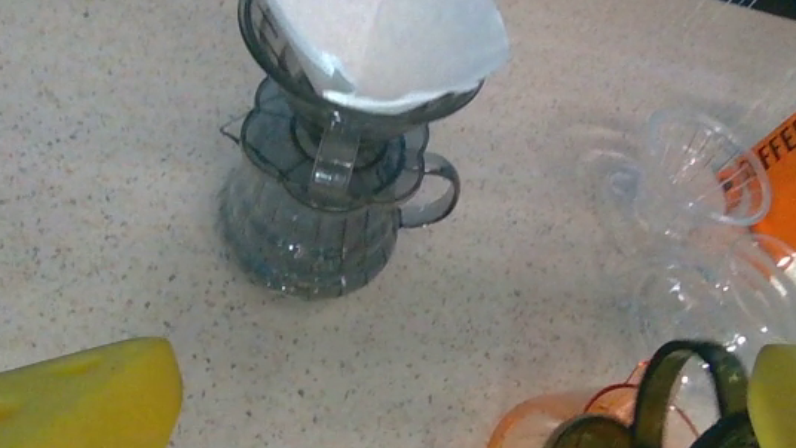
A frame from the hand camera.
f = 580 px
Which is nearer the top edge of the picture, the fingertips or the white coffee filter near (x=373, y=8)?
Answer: The white coffee filter near (x=373, y=8) is closer to the top edge than the fingertips.
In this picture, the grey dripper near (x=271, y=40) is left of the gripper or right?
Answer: Confirmed: left.
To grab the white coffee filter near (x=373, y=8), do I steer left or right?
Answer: Left, judging by the image.
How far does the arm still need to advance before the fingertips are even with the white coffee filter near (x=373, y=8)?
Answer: Approx. 21.1 cm.
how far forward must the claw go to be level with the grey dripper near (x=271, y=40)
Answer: The grey dripper near (x=271, y=40) is 14.1 cm ahead.
